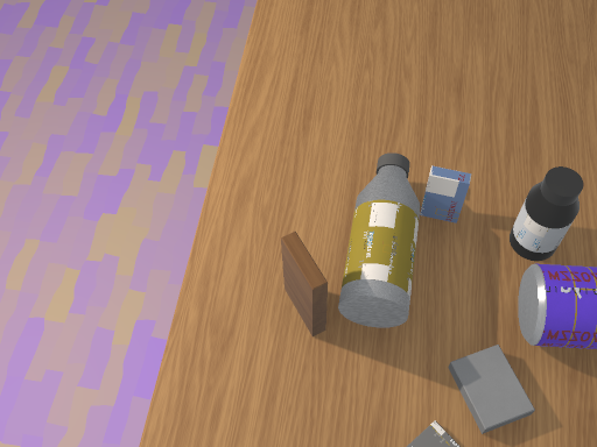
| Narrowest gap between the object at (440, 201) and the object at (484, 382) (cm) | 13 |
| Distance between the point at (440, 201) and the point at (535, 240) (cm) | 9 |
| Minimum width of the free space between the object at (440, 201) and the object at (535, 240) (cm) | 5 |
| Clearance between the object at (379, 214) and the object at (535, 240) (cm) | 9 |
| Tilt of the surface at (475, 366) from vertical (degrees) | 90 |
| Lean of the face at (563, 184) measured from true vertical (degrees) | 90 |
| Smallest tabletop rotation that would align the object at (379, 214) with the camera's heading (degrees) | 12 |
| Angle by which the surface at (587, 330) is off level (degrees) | 59 |
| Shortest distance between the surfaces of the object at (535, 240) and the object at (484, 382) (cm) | 10 |
